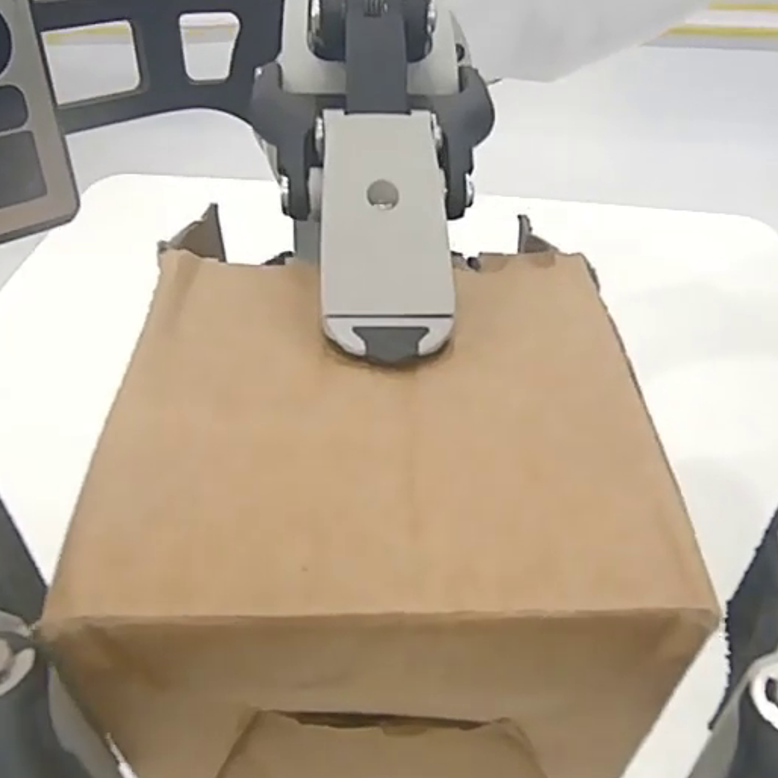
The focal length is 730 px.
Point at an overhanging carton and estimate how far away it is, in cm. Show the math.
Position in the image: (342, 595)
Edges: (75, 516), (709, 580)
Span in pixels = √((709 − 75)² + (580 − 516)²) = 637 px
True span ≈ 7.9 cm
Depth = focal length × true span / span in pixels = 730 × 7.9 / 637 = 9.1 cm
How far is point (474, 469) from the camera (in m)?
0.098
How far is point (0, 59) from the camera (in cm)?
15.8
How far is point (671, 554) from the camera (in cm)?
8.8
